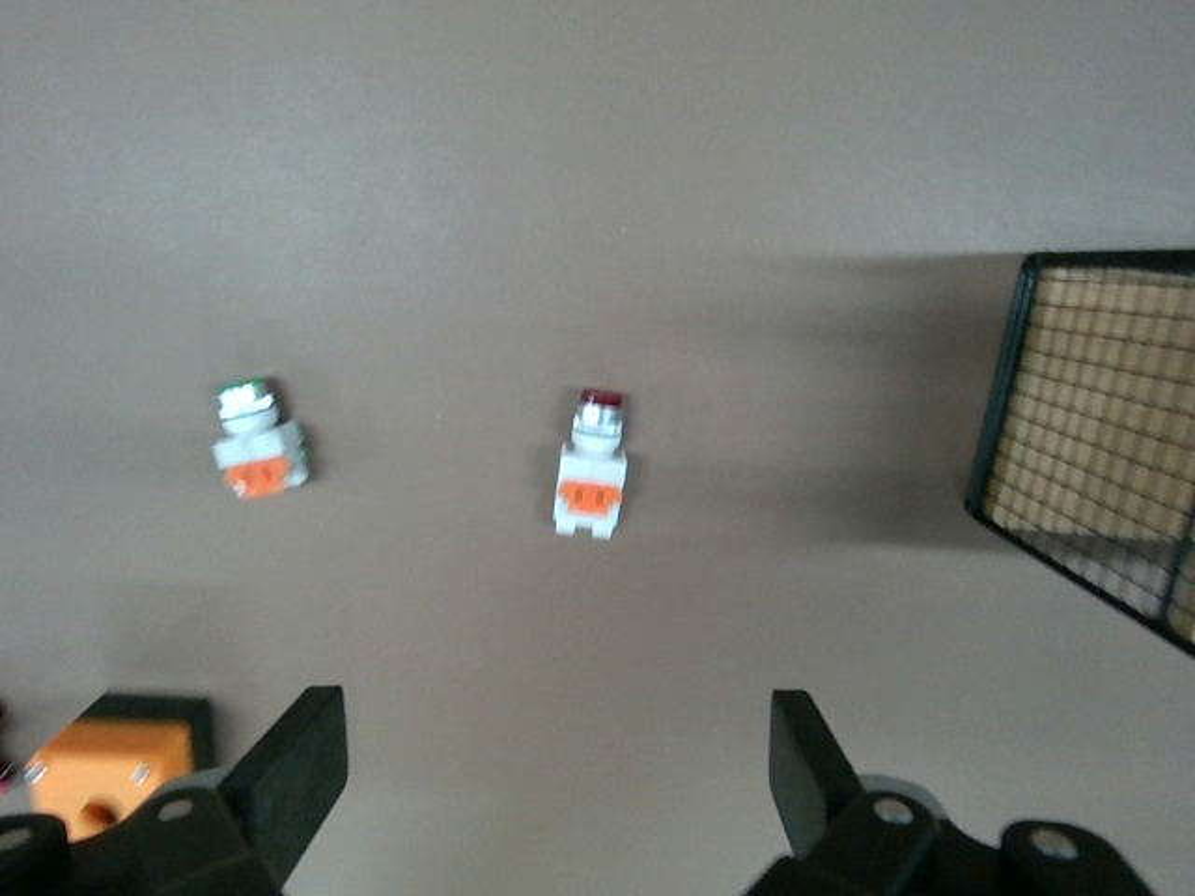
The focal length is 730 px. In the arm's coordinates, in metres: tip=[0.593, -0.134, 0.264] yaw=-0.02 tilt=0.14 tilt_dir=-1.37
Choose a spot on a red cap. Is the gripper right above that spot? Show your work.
Red cap: pixel (594, 396)
Spot straight below the gripper: (570, 470)
Offset right in the picture ≈ 0.014 m
Offset up in the picture ≈ 0.037 m
Picture right, in the arm's axes = (cos(yaw), sin(yaw)) = (cos(-0.02), sin(-0.02)) = (1.000, -0.020)
Picture up, in the arm's axes = (-sin(yaw), cos(yaw)) = (0.020, 1.000)
Move = offset right × picture right + offset up × picture up = 0.014 × (1.000, -0.020) + 0.037 × (0.020, 1.000) = (0.015, 0.037) m
Goal = tip + move = (0.593, -0.134) + (0.015, 0.037) = (0.608, -0.097) m
Distance to move = √(0.015² + 0.037²) = 0.040 m
Lined up (within 0.02 m)? 0.040 ≥ 0.02, so no
